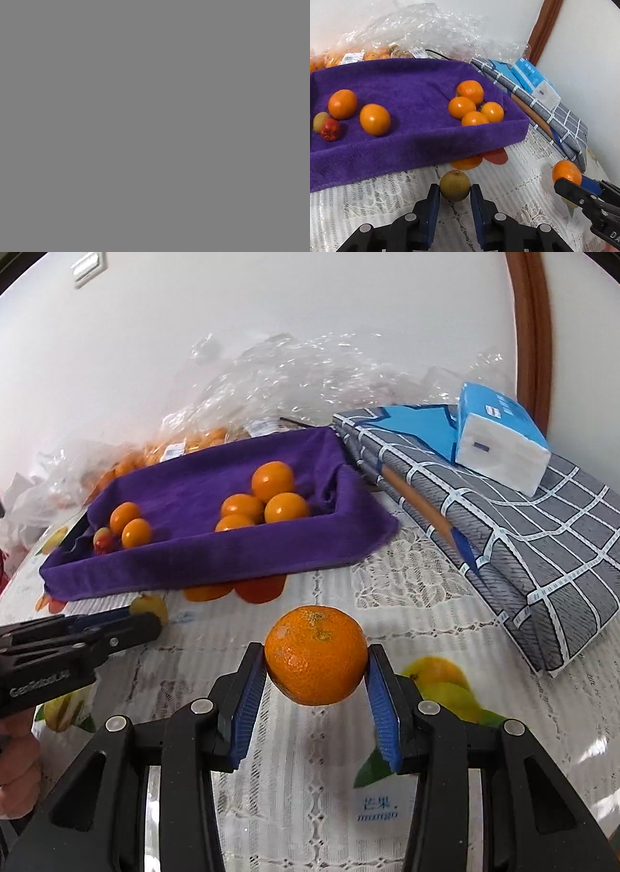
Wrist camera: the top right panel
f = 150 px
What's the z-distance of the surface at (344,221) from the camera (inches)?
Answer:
3
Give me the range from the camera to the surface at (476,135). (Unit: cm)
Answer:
16
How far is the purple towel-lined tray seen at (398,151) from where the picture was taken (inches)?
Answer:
4
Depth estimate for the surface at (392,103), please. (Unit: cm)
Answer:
19
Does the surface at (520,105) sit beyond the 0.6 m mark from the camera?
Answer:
No
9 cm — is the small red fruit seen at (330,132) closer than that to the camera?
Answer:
No
